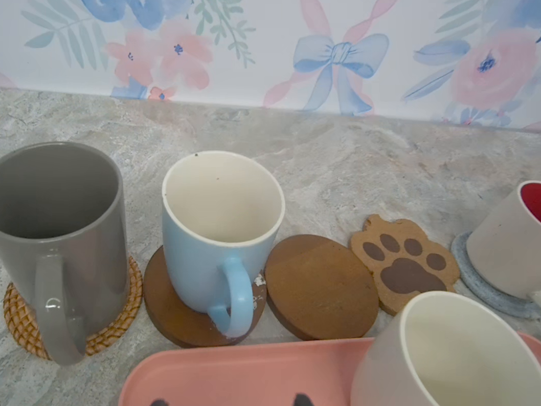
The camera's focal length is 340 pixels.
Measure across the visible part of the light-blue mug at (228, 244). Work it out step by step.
Actual size ≈ 6.9 cm
Opposite edges: (162, 224), (267, 256)
Size in the image = √((267 - 162)² + (256 - 224)²) = 110 px
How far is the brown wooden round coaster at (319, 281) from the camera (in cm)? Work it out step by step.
Actual size ≈ 10.2 cm
Opposite edges: (319, 236), (324, 339)
Size in the image = √((324 - 319)² + (339 - 236)²) = 103 px
Distance from the camera = focal length · actual size / size in the image = 340 · 10.2 / 103 = 33.7 cm
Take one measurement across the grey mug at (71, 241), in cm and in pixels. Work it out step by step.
Actual size ≈ 7.3 cm
Opposite edges: (10, 275), (123, 214)
Size in the image = √((123 - 10)² + (275 - 214)²) = 128 px
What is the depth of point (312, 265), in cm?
33.6
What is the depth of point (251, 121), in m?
0.499
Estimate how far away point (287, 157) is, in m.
0.458
